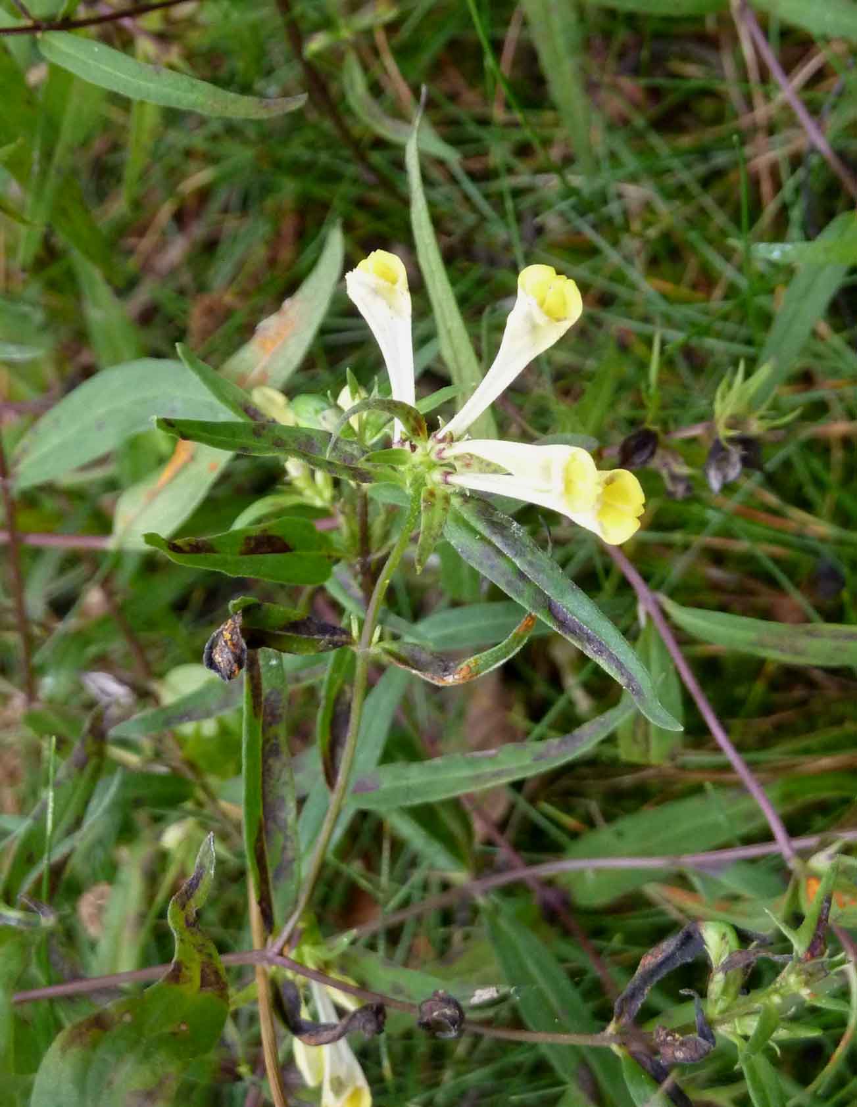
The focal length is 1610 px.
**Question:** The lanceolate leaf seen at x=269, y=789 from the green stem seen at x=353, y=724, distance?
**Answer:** 1.8 centimeters

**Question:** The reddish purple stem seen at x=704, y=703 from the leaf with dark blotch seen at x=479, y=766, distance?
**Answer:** 2.6 centimeters

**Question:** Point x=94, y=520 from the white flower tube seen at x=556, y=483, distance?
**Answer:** 10.9 centimeters

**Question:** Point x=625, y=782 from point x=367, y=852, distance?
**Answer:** 3.5 centimeters

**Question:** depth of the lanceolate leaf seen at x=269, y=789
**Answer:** 14.7 centimeters

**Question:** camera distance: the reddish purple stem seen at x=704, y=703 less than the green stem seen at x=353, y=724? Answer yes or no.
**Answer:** no

